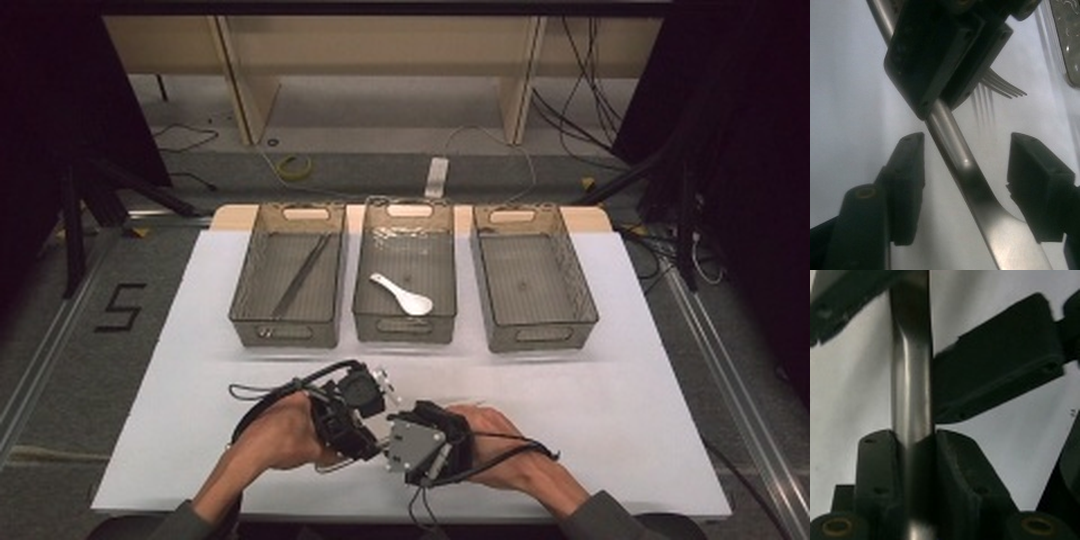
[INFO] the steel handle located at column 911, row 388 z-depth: 0.088m
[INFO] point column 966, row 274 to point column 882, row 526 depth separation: 0.096m
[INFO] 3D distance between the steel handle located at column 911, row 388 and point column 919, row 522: 0.031m
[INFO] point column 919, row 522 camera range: 0.090m
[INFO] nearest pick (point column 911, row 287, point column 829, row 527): point column 829, row 527
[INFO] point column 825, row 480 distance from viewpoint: 0.145m
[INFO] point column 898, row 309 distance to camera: 0.088m
